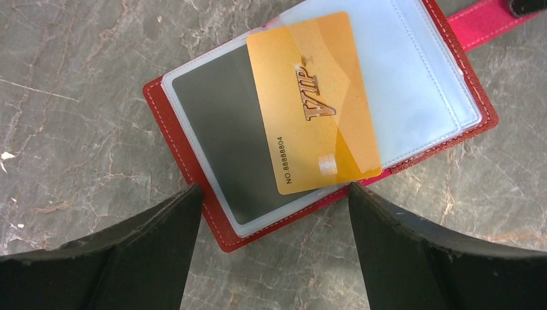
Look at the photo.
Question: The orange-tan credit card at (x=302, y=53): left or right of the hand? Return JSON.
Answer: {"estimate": "right"}

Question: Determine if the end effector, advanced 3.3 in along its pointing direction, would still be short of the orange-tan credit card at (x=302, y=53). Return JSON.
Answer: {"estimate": false}

